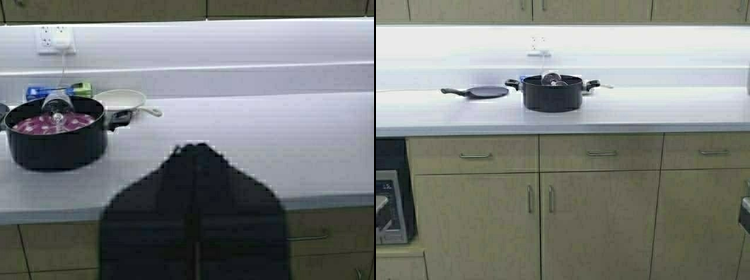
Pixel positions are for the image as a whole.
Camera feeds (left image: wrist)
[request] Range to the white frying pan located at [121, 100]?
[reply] Close to 1.377 m.
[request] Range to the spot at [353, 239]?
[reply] Close to 0.979 m.
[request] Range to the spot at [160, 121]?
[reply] Close to 1.273 m.
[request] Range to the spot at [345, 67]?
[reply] Close to 1.389 m.
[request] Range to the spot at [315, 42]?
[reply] Close to 1.362 m.
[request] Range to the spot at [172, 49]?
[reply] Close to 1.362 m.
